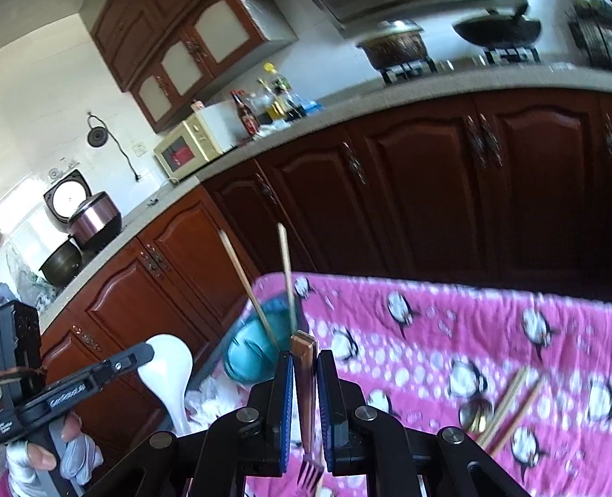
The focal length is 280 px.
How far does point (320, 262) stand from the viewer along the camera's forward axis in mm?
1277

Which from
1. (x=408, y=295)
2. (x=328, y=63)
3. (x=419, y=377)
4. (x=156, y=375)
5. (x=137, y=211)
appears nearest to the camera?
(x=156, y=375)

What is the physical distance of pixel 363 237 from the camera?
1067 mm

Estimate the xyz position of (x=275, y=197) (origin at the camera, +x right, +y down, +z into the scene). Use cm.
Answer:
(-12.2, -21.2, 113.9)

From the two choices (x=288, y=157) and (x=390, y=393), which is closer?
(x=390, y=393)

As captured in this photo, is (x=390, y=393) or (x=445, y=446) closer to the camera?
(x=445, y=446)

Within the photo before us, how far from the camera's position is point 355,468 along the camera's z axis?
55 mm

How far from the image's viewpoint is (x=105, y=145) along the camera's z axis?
1.33 metres

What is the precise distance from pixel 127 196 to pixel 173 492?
1797 mm

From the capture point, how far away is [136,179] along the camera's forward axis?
1.50 m

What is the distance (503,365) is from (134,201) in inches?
72.00

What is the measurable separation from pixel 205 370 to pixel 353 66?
1.64 m

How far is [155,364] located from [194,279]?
1.09 meters

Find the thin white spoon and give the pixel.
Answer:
(171, 375)

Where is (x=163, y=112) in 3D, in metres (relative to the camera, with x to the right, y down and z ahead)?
(-0.871, -0.889, 1.460)

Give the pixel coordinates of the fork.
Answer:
(307, 402)

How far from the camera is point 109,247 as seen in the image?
926 mm

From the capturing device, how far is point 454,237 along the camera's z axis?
33.86 inches

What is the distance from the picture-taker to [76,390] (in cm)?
13.4
